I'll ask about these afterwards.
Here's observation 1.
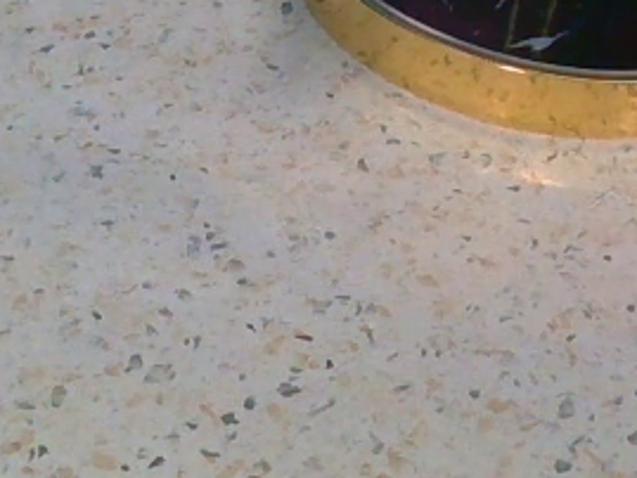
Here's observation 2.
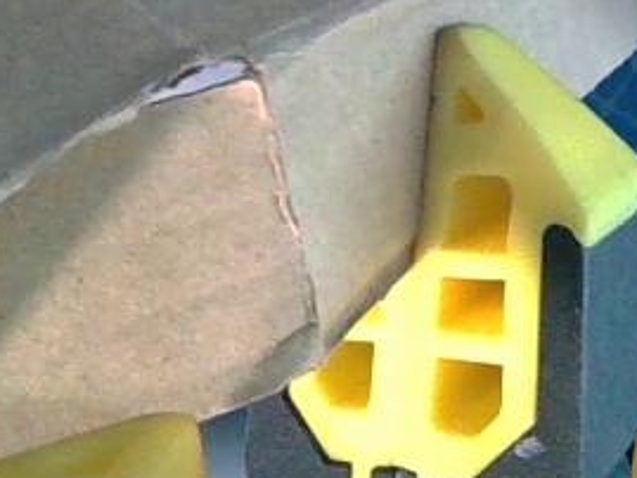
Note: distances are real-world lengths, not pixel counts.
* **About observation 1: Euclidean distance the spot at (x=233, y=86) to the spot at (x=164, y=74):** 2cm
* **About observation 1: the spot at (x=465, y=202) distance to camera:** 21cm
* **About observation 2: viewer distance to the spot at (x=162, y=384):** 12cm
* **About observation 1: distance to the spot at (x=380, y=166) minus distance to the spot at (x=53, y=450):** 4cm
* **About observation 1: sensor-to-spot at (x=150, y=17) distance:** 24cm
